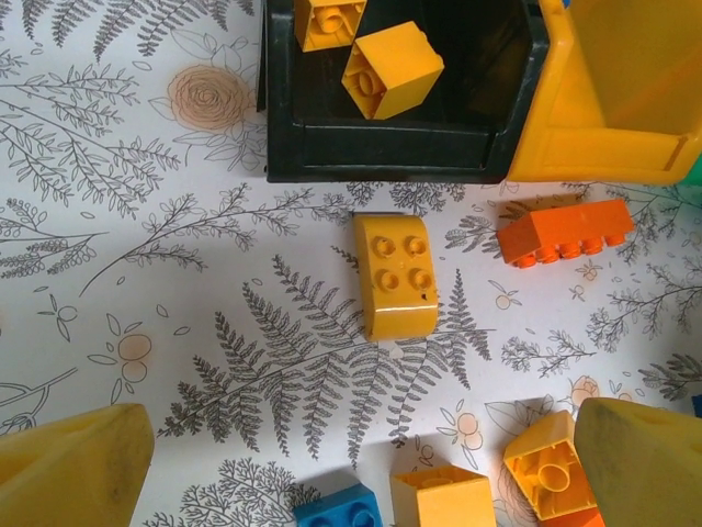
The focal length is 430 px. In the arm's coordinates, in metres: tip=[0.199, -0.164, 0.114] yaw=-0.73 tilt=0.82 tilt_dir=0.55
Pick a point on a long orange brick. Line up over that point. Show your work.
Long orange brick: at (565, 231)
Spot straight below the gripper: (295, 414)
Error right in the picture ~ 0.130 m
Error up in the picture ~ 0.086 m
Picture right, in the arm's axes = (cos(yaw), sin(yaw)) = (cos(-0.73), sin(-0.73)) = (0.745, -0.667)
Picture up, in the arm's axes = (-sin(yaw), cos(yaw)) = (0.667, 0.745)
Move = error right * picture right + error up * picture up = 0.130 * (0.745, -0.667) + 0.086 * (0.667, 0.745) = (0.154, -0.023) m
Goal = tip + move = (0.199, -0.164) + (0.154, -0.023) = (0.353, -0.187) m
Distance to move = sqrt(0.154**2 + (-0.023)**2) = 0.156 m
Lined up already (within 0.02 m)? 0.156 >= 0.02, so no
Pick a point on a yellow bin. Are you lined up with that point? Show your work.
Yellow bin: at (614, 99)
Spot straight below the gripper: (295, 414)
Error right in the picture ~ 0.205 m
Error up in the picture ~ 0.194 m
Picture right, in the arm's axes = (cos(yaw), sin(yaw)) = (cos(-0.73), sin(-0.73)) = (0.745, -0.667)
Picture up, in the arm's axes = (-sin(yaw), cos(yaw)) = (0.667, 0.745)
Move = error right * picture right + error up * picture up = 0.205 * (0.745, -0.667) + 0.194 * (0.667, 0.745) = (0.282, 0.008) m
Goal = tip + move = (0.199, -0.164) + (0.282, 0.008) = (0.481, -0.156) m
Distance to move = sqrt(0.282**2 + 0.008**2) = 0.282 m
Lined up (within 0.02 m)? 0.282 >= 0.02, so no
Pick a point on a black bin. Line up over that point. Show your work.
Black bin: at (374, 154)
Spot straight below the gripper: (295, 414)
Error right in the picture ~ 0.027 m
Error up in the picture ~ 0.111 m
Picture right, in the arm's axes = (cos(yaw), sin(yaw)) = (cos(-0.73), sin(-0.73)) = (0.745, -0.667)
Picture up, in the arm's axes = (-sin(yaw), cos(yaw)) = (0.667, 0.745)
Move = error right * picture right + error up * picture up = 0.027 * (0.745, -0.667) + 0.111 * (0.667, 0.745) = (0.094, 0.065) m
Goal = tip + move = (0.199, -0.164) + (0.094, 0.065) = (0.293, -0.099) m
Distance to move = sqrt(0.094**2 + 0.065**2) = 0.114 m
Lined up already (within 0.02 m)? 0.114 >= 0.02, so no
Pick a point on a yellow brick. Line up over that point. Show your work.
Yellow brick: at (395, 275)
Spot straight below the gripper: (295, 414)
Error right in the picture ~ 0.040 m
Error up in the picture ~ 0.059 m
Picture right, in the arm's axes = (cos(yaw), sin(yaw)) = (cos(-0.73), sin(-0.73)) = (0.745, -0.667)
Picture up, in the arm's axes = (-sin(yaw), cos(yaw)) = (0.667, 0.745)
Move = error right * picture right + error up * picture up = 0.040 * (0.745, -0.667) + 0.059 * (0.667, 0.745) = (0.069, 0.017) m
Goal = tip + move = (0.199, -0.164) + (0.069, 0.017) = (0.268, -0.147) m
Distance to move = sqrt(0.069**2 + 0.017**2) = 0.071 m
Lined up already (within 0.02 m)? 0.071 >= 0.02, so no
